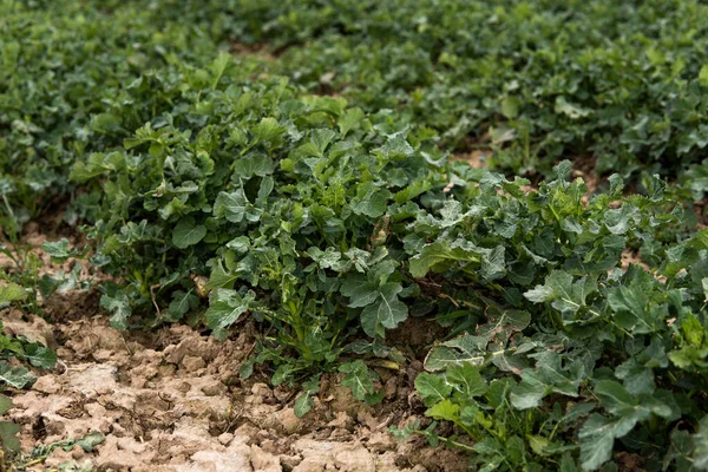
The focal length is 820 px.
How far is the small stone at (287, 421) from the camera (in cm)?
300.6
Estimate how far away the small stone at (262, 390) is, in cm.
314.5
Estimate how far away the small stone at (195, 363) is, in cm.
331.6
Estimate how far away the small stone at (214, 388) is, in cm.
315.2
